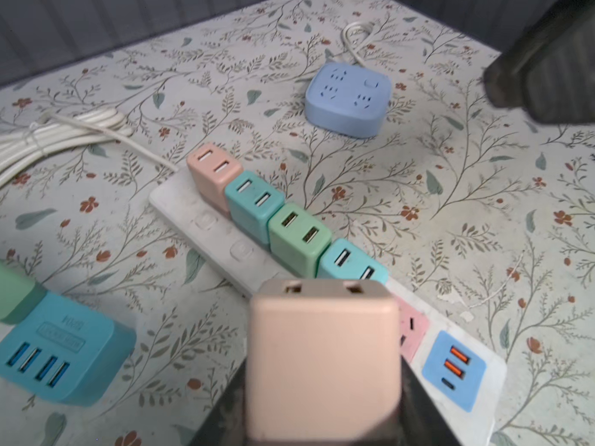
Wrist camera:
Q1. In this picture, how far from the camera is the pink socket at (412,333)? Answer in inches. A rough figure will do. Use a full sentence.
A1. The z-distance from the camera to the pink socket at (412,333) is 8 inches.

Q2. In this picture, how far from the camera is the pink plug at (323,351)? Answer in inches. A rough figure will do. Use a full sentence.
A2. The z-distance from the camera to the pink plug at (323,351) is 3 inches.

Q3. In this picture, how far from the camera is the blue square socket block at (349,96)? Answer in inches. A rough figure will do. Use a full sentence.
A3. The z-distance from the camera to the blue square socket block at (349,96) is 14 inches.

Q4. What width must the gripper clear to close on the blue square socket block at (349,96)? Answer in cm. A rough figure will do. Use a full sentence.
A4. Side to side, the width of the blue square socket block at (349,96) is about 10 centimetres.

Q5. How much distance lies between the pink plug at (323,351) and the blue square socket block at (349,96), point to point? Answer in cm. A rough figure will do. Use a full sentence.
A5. The real-world distance between the pink plug at (323,351) and the blue square socket block at (349,96) is approximately 32 centimetres.

